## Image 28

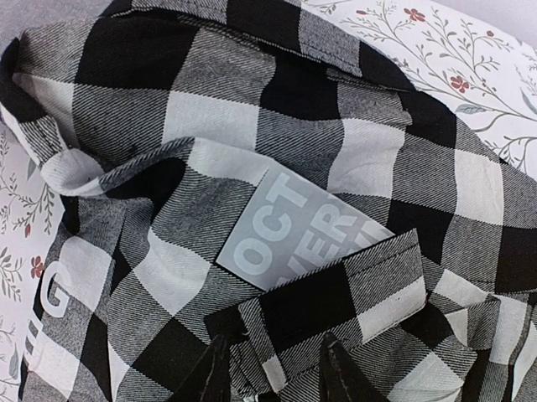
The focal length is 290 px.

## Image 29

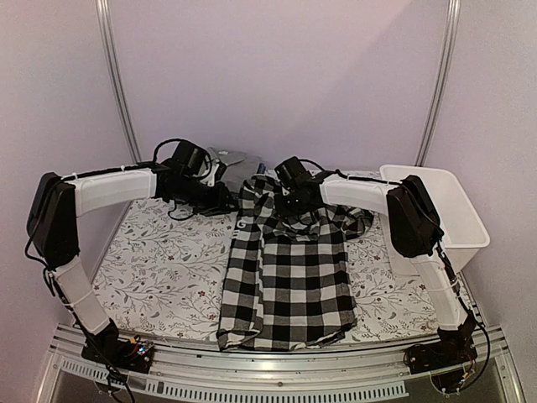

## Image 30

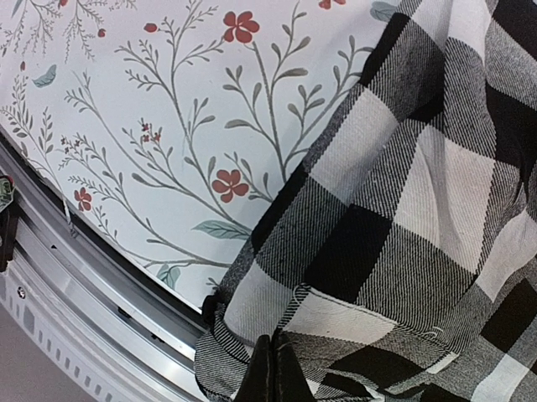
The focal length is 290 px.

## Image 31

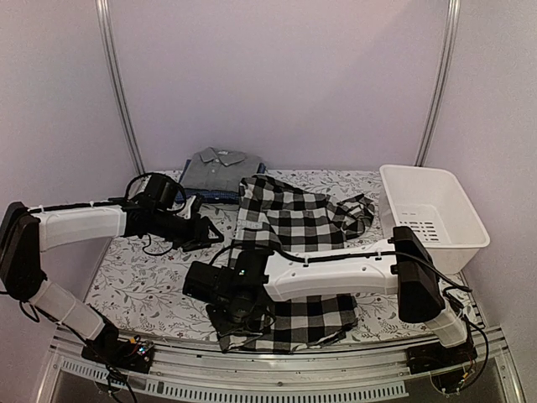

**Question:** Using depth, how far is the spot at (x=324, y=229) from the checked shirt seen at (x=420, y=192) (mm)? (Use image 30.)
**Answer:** 37 millimeters

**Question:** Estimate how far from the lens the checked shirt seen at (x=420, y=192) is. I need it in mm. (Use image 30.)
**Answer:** 88 millimeters

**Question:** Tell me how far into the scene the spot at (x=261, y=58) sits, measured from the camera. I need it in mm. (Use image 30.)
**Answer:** 121 millimeters

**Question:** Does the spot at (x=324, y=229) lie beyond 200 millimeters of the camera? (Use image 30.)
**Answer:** no

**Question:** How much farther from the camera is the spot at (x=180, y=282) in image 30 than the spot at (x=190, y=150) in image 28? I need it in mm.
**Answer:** 42 millimeters

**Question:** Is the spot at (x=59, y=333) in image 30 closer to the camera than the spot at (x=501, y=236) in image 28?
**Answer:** no

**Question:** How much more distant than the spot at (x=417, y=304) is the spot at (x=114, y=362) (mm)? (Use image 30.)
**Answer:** 63 millimeters

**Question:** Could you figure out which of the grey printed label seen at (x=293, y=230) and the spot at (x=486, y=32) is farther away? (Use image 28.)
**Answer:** the spot at (x=486, y=32)

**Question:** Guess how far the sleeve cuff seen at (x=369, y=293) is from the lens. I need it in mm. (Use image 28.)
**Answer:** 115 millimeters

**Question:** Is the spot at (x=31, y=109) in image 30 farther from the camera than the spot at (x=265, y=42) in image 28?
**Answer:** yes

